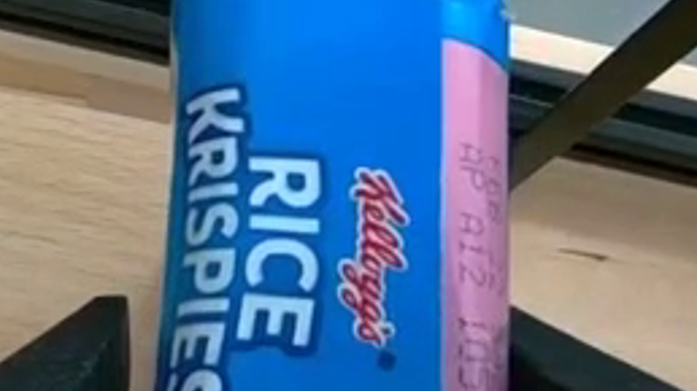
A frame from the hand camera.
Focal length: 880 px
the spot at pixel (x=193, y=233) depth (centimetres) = 8.6
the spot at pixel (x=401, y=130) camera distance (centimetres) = 9.0
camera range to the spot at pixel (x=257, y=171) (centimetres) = 8.7
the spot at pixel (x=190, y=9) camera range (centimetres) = 9.5
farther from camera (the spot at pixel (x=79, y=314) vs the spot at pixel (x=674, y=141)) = spot at pixel (x=674, y=141)
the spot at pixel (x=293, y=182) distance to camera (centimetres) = 8.7
